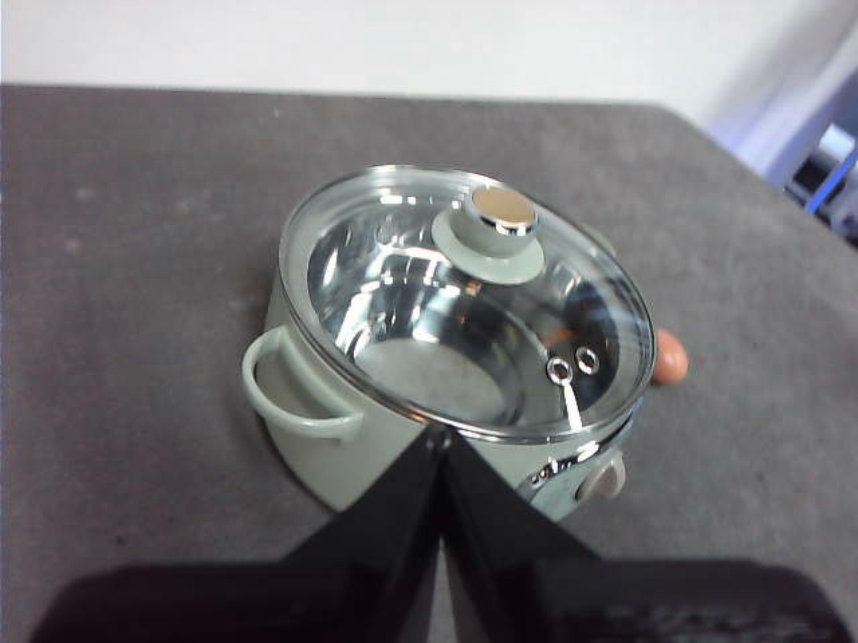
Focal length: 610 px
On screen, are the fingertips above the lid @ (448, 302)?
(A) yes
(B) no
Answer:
(B)
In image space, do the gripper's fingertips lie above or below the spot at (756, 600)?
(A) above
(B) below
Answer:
(A)
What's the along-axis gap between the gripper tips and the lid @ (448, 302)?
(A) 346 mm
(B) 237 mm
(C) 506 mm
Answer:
(A)
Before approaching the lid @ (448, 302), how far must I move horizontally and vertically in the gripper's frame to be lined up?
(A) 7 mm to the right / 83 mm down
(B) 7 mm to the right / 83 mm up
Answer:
(A)
